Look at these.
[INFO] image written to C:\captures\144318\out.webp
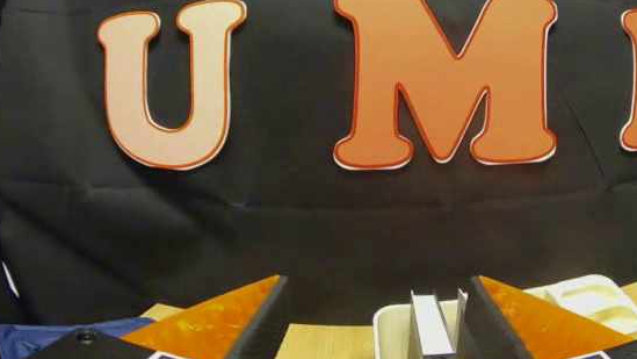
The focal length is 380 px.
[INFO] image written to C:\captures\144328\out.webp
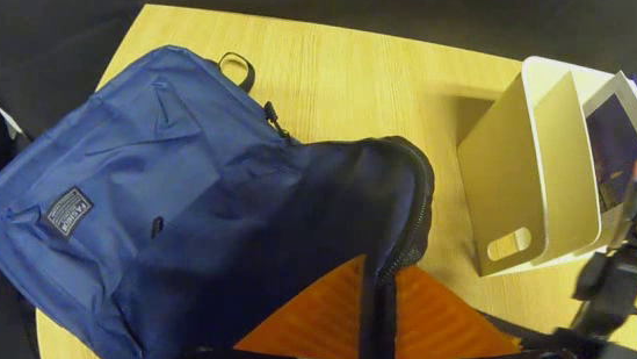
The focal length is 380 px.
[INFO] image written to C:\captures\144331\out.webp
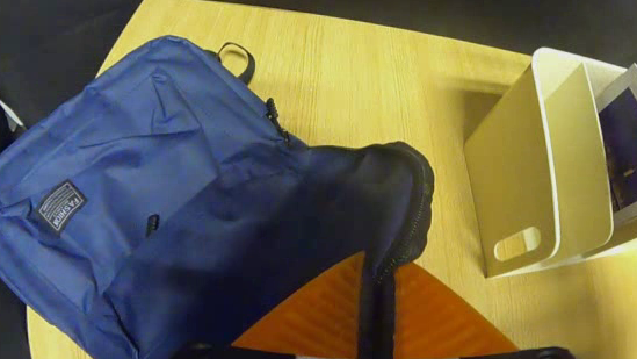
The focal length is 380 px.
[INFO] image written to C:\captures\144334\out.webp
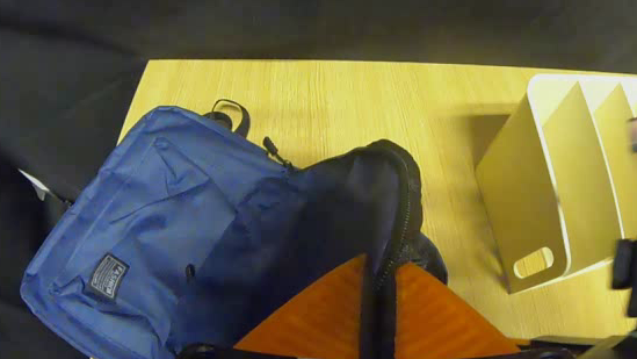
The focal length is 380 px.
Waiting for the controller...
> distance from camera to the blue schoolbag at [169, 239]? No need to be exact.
35 centimetres
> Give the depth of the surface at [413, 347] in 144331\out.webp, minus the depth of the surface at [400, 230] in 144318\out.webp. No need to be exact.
-36 centimetres
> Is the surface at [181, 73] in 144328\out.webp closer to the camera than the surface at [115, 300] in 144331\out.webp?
No
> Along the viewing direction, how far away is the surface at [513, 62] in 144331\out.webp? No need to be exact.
57 centimetres
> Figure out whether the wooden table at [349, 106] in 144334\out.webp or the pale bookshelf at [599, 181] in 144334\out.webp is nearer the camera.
The pale bookshelf
